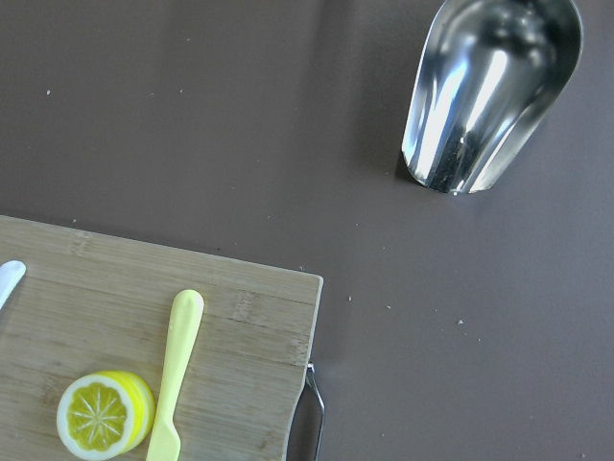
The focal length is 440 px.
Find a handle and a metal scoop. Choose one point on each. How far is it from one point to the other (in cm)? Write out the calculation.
Handle: at (188, 304), depth ≈ 31.8 cm
Metal scoop: at (500, 58), depth ≈ 31.1 cm
Gap in the image plane ≈ 28.1 cm
Depth gap = 31.8 − 31.1 = 0.7 cm
Distance = √(gap in the image plane² + depth gap²) = √(28.1² + 0.7²) = 28.1 cm
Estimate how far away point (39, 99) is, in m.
0.368
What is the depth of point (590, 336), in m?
0.314
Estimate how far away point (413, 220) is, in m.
0.332
